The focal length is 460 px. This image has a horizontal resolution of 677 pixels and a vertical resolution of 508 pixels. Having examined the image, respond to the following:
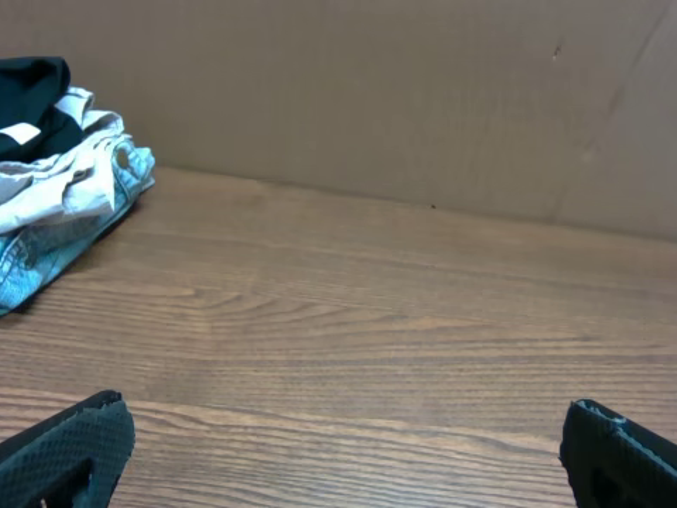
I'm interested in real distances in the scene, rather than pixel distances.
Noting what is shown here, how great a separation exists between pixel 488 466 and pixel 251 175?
0.453m

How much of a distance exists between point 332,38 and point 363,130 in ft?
0.370

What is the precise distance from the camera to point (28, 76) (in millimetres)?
409

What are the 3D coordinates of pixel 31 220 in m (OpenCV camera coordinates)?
(-0.212, -0.023, 0.318)

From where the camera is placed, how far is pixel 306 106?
0.554 metres

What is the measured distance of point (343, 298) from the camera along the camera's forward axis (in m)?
0.418

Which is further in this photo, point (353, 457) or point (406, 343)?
point (406, 343)

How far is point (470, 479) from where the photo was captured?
0.278 m

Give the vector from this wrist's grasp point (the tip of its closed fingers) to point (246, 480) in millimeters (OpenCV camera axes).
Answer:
(-53, 93, 161)

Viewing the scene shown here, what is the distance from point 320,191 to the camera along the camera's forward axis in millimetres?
616

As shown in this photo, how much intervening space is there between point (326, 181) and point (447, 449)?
1.312 feet

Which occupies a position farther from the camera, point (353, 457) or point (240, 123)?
point (240, 123)

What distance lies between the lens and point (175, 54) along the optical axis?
52.1cm

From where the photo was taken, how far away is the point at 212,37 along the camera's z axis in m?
0.510

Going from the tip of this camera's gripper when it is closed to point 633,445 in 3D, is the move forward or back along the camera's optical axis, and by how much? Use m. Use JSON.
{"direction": "back", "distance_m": 0.022}

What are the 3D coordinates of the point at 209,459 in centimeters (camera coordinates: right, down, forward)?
(-7.4, 11.8, 26.3)

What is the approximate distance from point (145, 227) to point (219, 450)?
0.903 ft

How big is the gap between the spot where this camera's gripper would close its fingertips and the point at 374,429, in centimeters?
22.0

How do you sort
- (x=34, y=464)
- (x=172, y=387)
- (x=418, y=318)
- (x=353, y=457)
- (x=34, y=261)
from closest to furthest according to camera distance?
1. (x=34, y=464)
2. (x=353, y=457)
3. (x=172, y=387)
4. (x=34, y=261)
5. (x=418, y=318)

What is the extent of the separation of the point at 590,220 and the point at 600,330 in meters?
0.268

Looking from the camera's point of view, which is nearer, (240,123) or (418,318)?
(418,318)

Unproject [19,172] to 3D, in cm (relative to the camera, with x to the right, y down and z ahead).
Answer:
(-23.6, -6.0, 34.2)

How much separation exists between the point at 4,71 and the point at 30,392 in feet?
0.947

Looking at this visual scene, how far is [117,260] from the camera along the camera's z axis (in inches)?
16.27

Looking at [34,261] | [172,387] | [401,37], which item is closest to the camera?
[172,387]

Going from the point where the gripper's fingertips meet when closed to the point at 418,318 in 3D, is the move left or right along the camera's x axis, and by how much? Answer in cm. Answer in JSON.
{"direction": "right", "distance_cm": 7.1}

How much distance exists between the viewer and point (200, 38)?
511mm
